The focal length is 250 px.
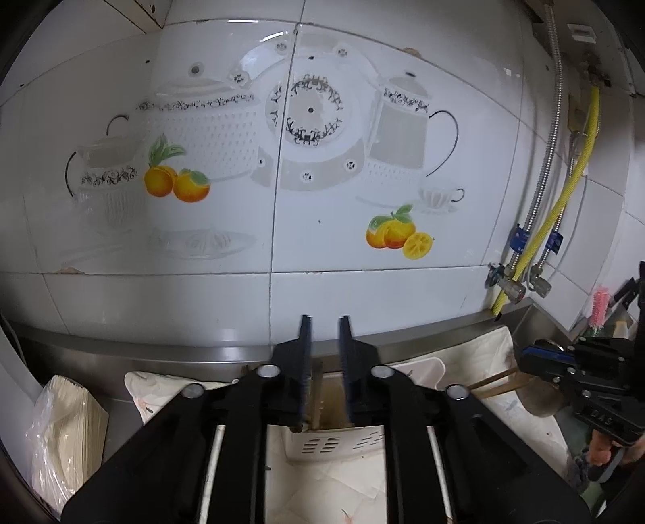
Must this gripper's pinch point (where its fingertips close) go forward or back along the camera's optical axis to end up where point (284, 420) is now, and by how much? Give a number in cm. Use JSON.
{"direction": "back", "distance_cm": 6.4}

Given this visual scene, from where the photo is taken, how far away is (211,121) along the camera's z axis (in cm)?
16.7

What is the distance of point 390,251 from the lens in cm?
28.5

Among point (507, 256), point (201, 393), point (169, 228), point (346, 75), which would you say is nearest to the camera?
point (201, 393)

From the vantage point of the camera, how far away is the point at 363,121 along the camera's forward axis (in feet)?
0.67

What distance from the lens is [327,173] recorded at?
0.723 ft

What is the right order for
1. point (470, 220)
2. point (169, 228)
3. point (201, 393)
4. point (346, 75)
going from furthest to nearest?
point (470, 220), point (169, 228), point (346, 75), point (201, 393)

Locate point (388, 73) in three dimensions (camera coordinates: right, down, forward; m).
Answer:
(0.060, -0.178, 0.182)

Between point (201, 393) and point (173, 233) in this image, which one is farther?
point (173, 233)

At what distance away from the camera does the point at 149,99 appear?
0.14m

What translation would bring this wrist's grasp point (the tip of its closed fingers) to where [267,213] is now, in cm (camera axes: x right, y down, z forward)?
(-5.3, -7.9, 9.3)

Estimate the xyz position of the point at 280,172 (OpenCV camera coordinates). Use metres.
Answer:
(-0.039, -0.078, 0.208)

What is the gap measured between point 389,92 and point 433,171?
10.2 cm

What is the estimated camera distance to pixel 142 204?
0.18m

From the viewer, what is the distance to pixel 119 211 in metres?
0.17

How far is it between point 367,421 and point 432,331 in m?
0.35

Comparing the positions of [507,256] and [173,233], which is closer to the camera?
[173,233]

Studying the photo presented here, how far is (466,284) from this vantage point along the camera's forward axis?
1.205 feet

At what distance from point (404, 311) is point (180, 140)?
34.8cm

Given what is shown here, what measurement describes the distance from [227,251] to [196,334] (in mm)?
124

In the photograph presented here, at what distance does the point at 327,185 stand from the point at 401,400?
0.651 feet

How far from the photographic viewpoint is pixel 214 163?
18.6 centimetres

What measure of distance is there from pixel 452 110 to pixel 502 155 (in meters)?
0.12

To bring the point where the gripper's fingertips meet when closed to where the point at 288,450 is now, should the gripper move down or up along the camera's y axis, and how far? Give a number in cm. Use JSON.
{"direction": "down", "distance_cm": 18.3}

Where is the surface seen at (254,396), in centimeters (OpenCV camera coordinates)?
(-2.2, 4.2, 6.7)

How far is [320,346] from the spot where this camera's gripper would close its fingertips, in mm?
205

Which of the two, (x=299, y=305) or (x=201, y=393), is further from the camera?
(x=299, y=305)
